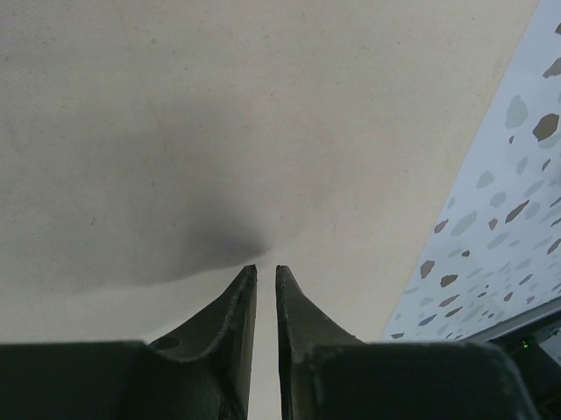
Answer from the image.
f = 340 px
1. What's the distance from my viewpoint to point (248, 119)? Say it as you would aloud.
eleven centimetres
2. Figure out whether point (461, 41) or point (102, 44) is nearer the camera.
point (102, 44)
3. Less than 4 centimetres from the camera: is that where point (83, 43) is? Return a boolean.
false
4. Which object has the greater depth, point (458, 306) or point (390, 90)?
point (458, 306)
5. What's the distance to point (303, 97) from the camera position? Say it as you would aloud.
eleven centimetres
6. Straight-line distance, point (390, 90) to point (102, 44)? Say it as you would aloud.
nine centimetres
